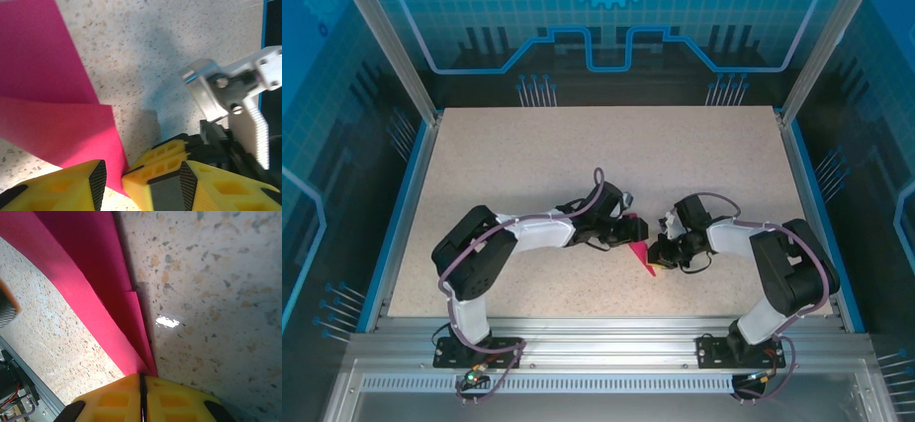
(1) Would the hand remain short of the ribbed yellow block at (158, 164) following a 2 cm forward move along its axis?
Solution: yes
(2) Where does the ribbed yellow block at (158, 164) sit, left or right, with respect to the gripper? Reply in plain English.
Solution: The ribbed yellow block at (158, 164) lies to the gripper's right.
